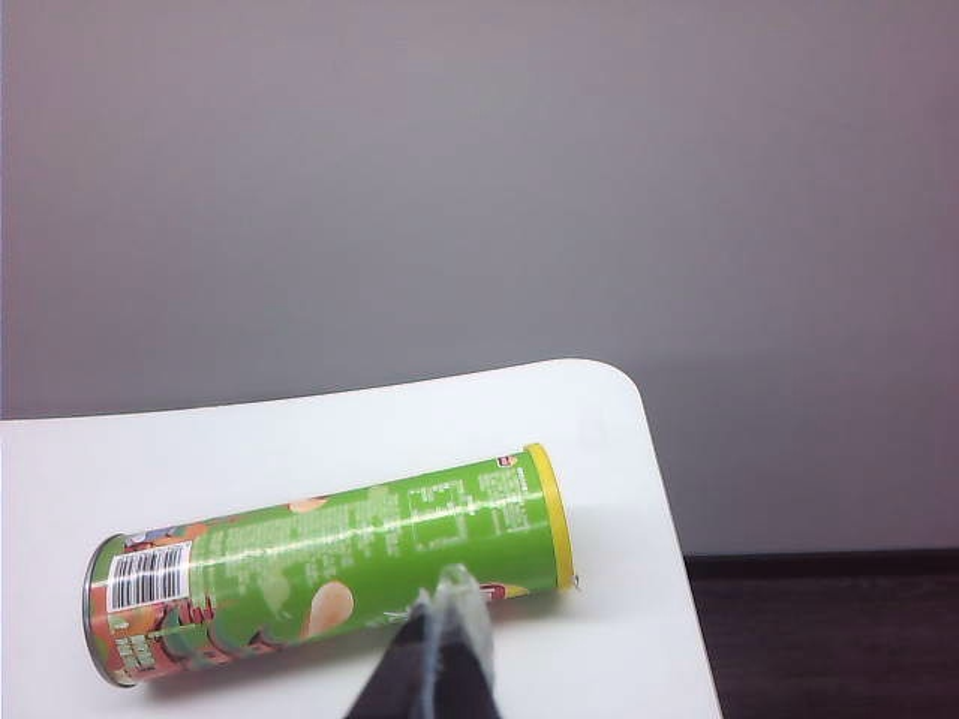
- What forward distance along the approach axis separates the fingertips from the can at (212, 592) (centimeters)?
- 13.0 cm
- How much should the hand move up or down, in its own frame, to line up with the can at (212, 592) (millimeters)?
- down: 154 mm
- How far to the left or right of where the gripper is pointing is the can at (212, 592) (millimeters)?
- left: 110 mm
